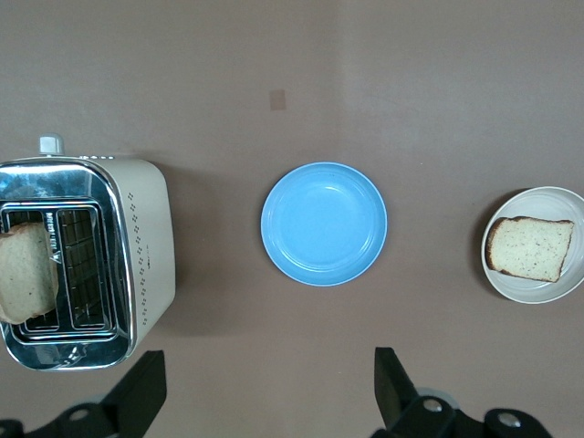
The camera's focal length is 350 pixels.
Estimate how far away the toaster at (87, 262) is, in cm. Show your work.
Physical size ≈ 24.7 cm
Edges: (86, 156), (88, 367)
Size in the image = √((88 - 86)² + (367 - 156)²) = 211 px
Depth = focal length · physical size / size in the image = 350 · 24.7 / 211 = 41.0 cm
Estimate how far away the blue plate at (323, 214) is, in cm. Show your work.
Physical size ≈ 20.0 cm
Edges: (261, 224), (387, 224)
Size in the image = 387 - 261 = 126 px
Depth = focal length · physical size / size in the image = 350 · 20.0 / 126 = 55.6 cm
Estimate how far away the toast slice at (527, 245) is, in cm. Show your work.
Physical size ≈ 10.2 cm
Edges: (523, 278), (532, 217)
Size in the image = √((532 - 523)² + (278 - 217)²) = 62 px
Depth = focal length · physical size / size in the image = 350 · 10.2 / 62 = 57.6 cm
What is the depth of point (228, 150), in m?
0.552
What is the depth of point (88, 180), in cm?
37.4
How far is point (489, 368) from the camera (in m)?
0.635
